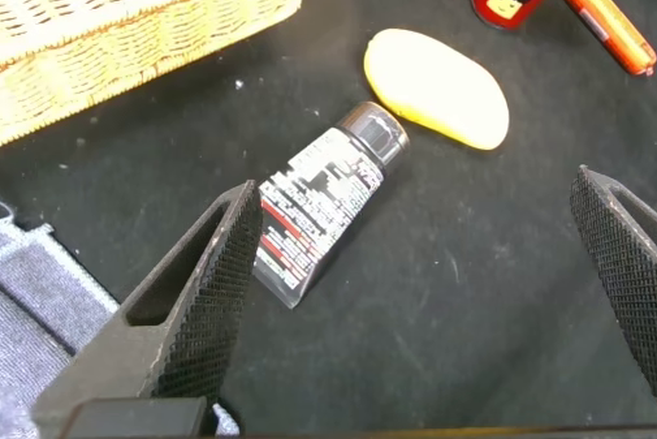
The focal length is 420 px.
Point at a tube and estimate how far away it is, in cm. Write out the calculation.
Pixel: (316, 193)
Endpoints: (256, 278), (376, 105)
Size in pixels = √((376 − 256)² + (278 − 105)²) = 211 px
Physical size ≈ 13.2 cm
Distance = focal length × physical size ÷ size in pixels = 420 × 13.2 ÷ 211 = 26.3 cm
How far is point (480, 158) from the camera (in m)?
0.338
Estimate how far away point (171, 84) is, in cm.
27.6
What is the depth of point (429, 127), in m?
0.311
